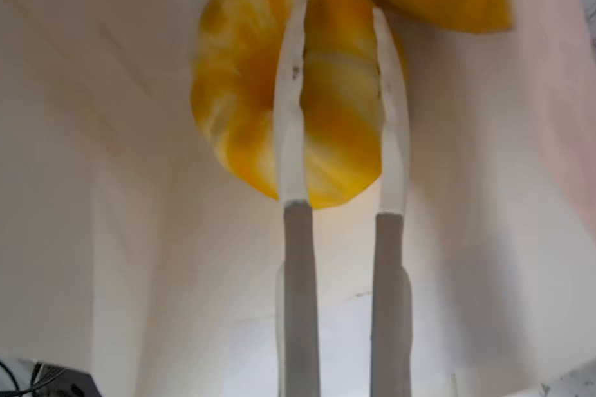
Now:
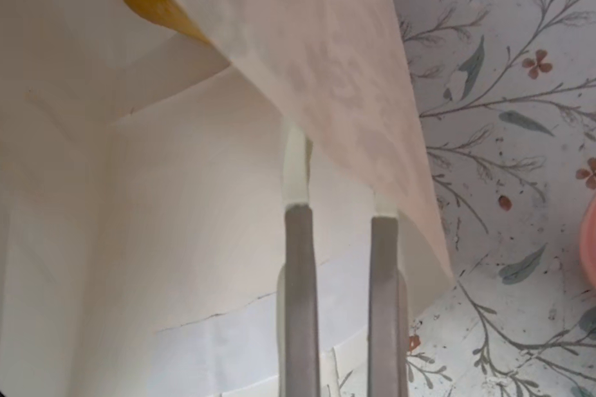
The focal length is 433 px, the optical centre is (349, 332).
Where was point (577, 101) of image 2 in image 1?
out of view
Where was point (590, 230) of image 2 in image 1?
out of view
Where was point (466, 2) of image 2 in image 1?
out of view
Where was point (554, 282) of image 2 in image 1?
out of view
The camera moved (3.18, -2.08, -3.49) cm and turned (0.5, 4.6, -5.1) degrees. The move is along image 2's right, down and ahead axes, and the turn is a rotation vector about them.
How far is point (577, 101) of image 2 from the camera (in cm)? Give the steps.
Match in image 1: out of view, so can't triangulate
Estimated depth ≈ 21.8 cm
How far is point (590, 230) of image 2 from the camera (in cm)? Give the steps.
Match in image 1: out of view, so can't triangulate
Estimated depth ≈ 20.4 cm
